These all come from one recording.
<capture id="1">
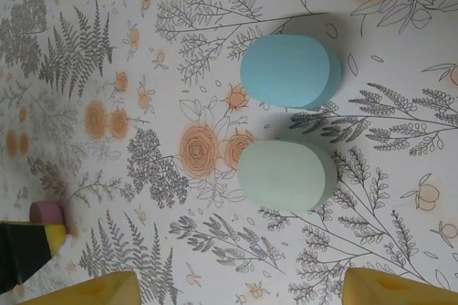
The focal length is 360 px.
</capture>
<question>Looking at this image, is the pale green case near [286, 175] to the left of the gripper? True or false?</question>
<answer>false</answer>
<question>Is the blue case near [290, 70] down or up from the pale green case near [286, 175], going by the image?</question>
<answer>up</answer>
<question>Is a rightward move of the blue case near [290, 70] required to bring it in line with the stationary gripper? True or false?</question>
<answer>false</answer>
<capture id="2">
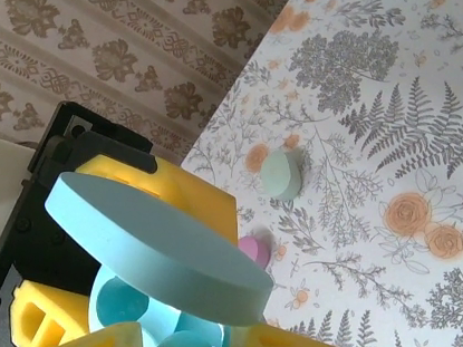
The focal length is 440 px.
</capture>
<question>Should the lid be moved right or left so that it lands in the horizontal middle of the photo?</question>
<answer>right</answer>
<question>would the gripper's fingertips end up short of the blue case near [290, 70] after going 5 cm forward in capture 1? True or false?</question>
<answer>true</answer>
